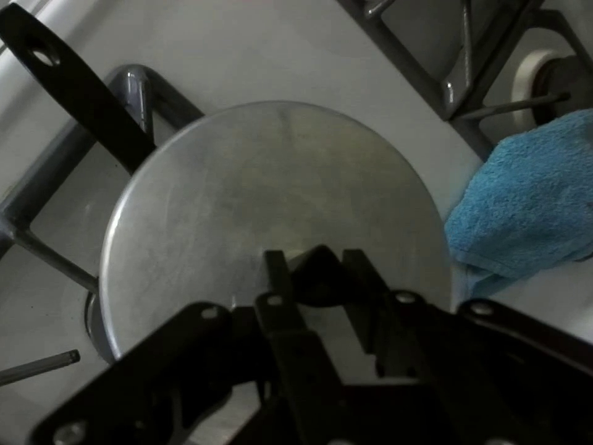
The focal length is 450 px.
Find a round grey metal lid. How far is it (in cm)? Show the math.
Pixel: (277, 177)
Opposite edges: (105, 241), (428, 193)
Apparent size = sqrt((428 - 105)**2 + (241 - 193)**2) = 327 px
Actual size ~ 13.8 cm
Depth = focal length * actual size / apparent size = 450 * 13.8 / 327 = 19.0 cm
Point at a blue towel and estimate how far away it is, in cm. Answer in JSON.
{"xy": [541, 211], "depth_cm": 37.3}
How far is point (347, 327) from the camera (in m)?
0.182
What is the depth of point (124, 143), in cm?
21.6
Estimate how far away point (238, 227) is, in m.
0.175
